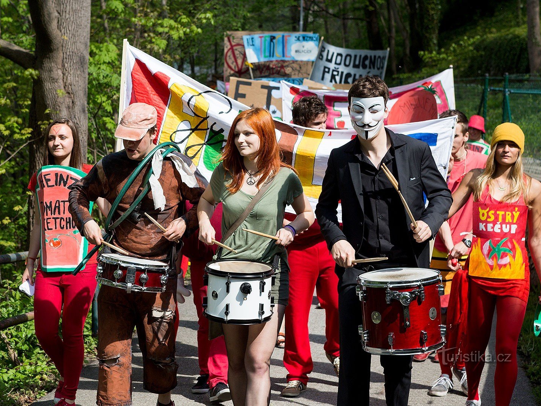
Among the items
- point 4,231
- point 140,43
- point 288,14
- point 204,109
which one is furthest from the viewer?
point 288,14

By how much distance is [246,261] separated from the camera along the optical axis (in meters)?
3.95

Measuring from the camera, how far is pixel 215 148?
6.08 meters

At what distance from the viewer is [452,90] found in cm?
960

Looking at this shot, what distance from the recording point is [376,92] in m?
3.79

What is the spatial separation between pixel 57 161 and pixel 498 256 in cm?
337

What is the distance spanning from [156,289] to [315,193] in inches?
94.7

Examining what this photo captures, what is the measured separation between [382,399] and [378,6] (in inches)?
1161

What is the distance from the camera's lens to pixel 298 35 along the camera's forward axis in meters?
15.6

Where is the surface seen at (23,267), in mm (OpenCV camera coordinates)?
(-3984, 1045, 10360)

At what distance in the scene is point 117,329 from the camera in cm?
414

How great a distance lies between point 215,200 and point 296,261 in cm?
127

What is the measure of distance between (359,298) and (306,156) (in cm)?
254

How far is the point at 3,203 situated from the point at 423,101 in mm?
6899

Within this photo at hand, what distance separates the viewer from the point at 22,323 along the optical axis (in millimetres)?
5588

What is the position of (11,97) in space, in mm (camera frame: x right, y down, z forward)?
(-4187, -1701, 10366)

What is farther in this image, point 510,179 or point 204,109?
point 204,109

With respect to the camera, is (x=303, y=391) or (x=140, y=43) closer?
(x=303, y=391)

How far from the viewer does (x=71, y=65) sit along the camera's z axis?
7508 mm

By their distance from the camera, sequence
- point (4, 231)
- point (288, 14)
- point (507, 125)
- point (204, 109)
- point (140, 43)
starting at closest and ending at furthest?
1. point (507, 125)
2. point (204, 109)
3. point (4, 231)
4. point (140, 43)
5. point (288, 14)

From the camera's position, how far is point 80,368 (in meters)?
4.72

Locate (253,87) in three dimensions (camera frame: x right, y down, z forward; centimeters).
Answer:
(-25, -170, 948)

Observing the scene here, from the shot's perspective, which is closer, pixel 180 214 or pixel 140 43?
pixel 180 214
